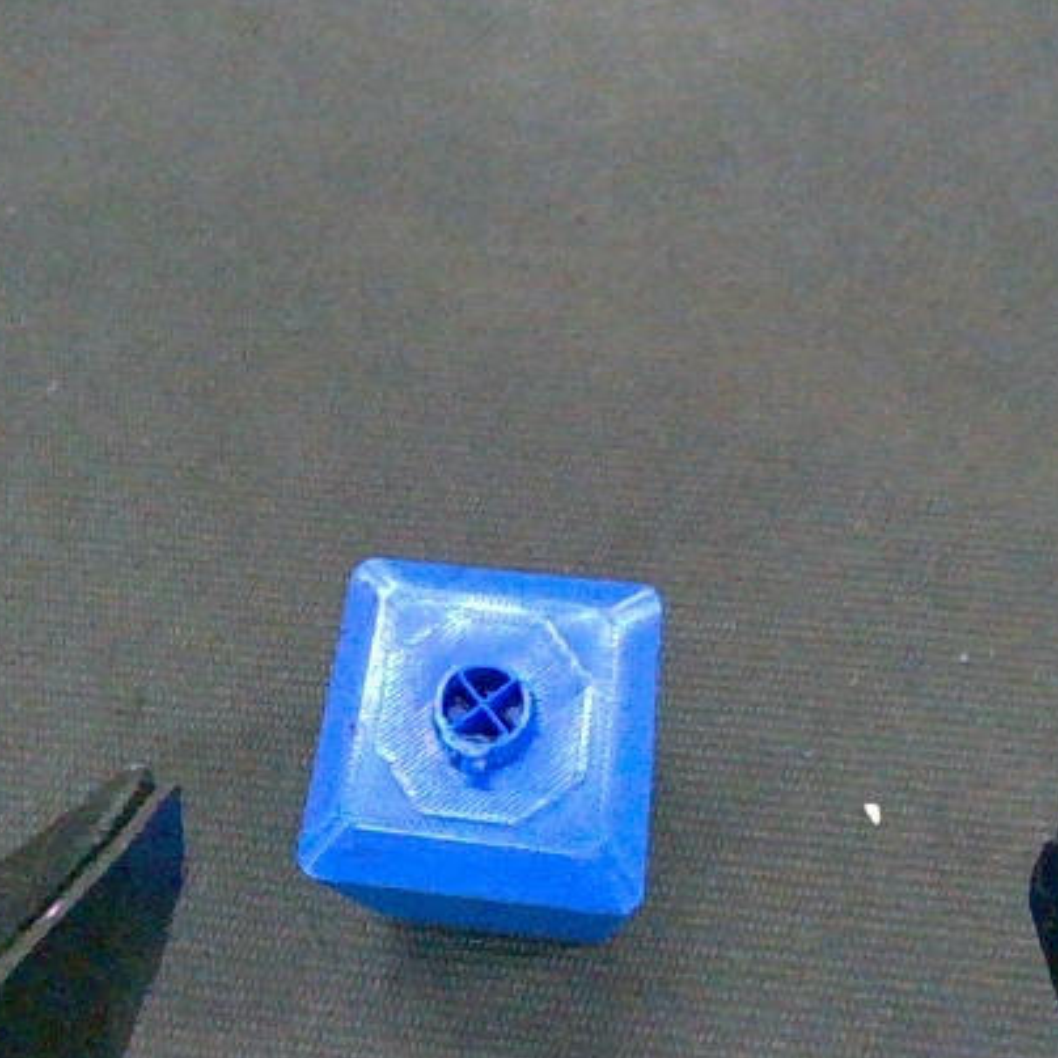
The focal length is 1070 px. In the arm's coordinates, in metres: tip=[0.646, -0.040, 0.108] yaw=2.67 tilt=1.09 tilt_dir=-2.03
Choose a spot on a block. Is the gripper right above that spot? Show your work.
Block: at (488, 750)
Where the gripper would land: (612, 878)
Error right in the image ≈ -0.014 m
Error up in the image ≈ 0.015 m
Image right, in the arm's axes = (cos(yaw), sin(yaw)) = (cos(2.67), sin(2.67)) = (-0.891, 0.454)
Image up, in the arm's axes = (-sin(yaw), cos(yaw)) = (-0.454, -0.891)
Move = error right × image right + error up × image up = -0.014 × (-0.891, 0.454) + 0.015 × (-0.454, -0.891) = (0.006, -0.020) m
Goal = tip + move = (0.646, -0.040) + (0.006, -0.020) = (0.652, -0.060) m
Length of the move = √(0.006² + (-0.020)²) = 0.021 m
Lined up (within 0.02 m)? 0.021 ≥ 0.02, so no
